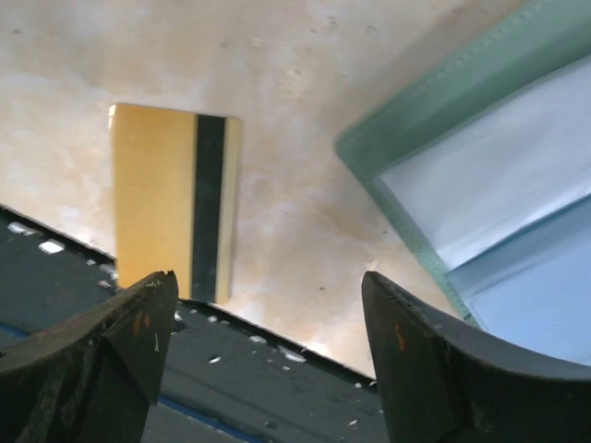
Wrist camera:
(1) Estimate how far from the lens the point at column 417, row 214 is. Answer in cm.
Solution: 14.2
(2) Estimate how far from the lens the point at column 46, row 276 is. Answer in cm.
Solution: 18.9
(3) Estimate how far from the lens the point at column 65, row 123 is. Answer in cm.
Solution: 16.1
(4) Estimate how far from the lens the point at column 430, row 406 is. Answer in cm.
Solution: 8.7
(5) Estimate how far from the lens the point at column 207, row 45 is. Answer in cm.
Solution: 14.6
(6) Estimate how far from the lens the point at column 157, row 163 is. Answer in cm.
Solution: 16.4
